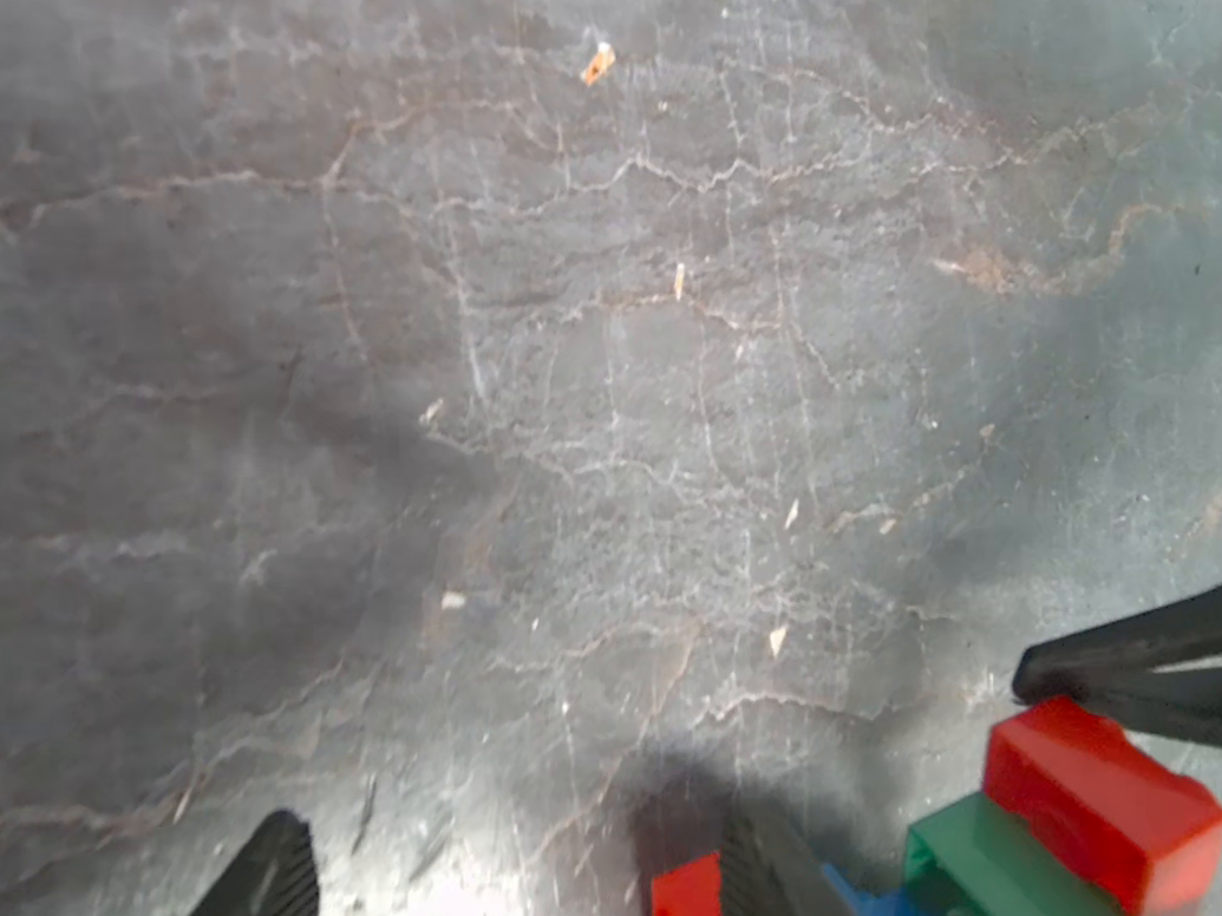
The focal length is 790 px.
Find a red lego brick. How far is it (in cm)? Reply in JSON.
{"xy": [1129, 820], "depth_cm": 13.9}
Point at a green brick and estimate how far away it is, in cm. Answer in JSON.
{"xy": [1050, 914], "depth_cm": 13.9}
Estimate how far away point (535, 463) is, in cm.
13.4
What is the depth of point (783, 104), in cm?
16.6
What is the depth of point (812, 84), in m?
0.171
